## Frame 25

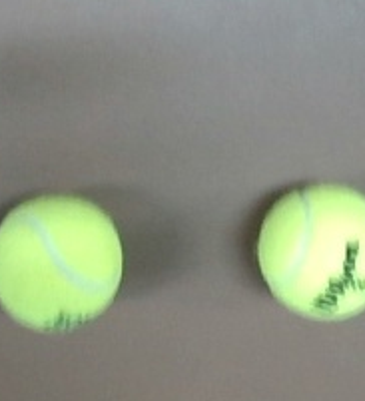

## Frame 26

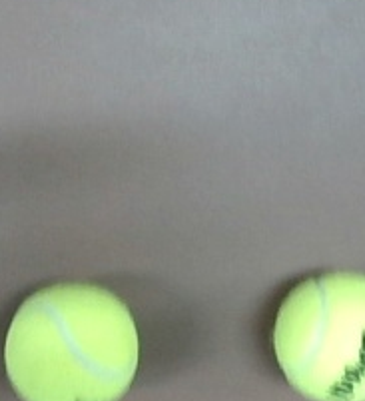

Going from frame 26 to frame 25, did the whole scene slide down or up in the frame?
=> Up.
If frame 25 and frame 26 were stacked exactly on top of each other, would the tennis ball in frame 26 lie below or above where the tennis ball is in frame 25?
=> Below.
